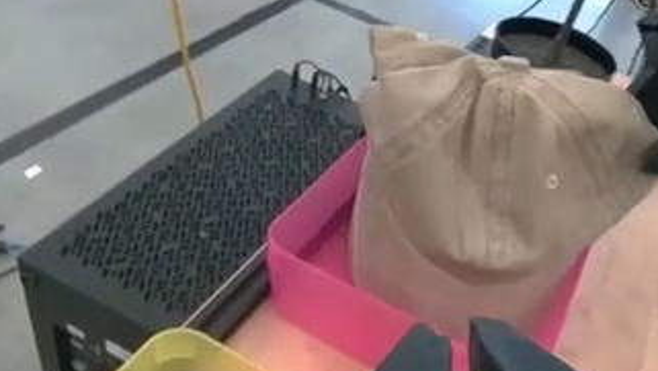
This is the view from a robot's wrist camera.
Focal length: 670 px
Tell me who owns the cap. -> Can't tell from the photo
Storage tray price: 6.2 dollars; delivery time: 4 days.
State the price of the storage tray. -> The storage tray costs 6.2 dollars.
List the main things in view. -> Beige cap, pink bin, yellow container, black perforated box, cables, gripper tips
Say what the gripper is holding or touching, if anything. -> The gripper doesn't appear to be holding anything.
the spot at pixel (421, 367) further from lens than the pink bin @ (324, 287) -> No.
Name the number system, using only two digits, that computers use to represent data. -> Binary
